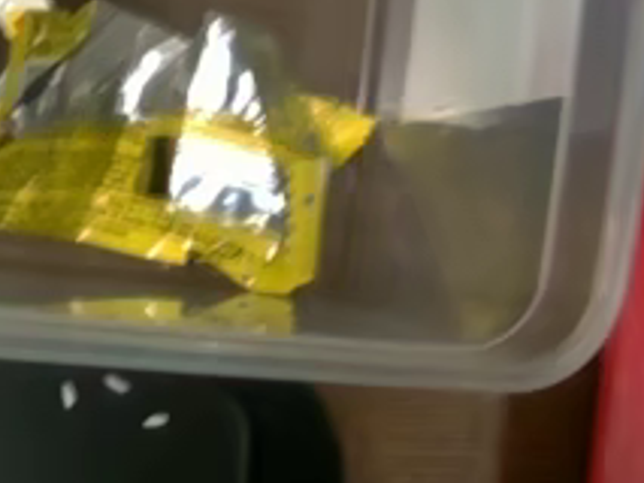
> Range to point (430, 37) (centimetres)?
~23 centimetres
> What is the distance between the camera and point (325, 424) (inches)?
~10 inches
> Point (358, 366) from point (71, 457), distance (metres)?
~0.10 metres
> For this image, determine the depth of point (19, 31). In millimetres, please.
~180 millimetres
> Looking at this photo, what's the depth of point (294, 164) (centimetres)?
~19 centimetres
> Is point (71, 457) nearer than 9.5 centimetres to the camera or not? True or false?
False
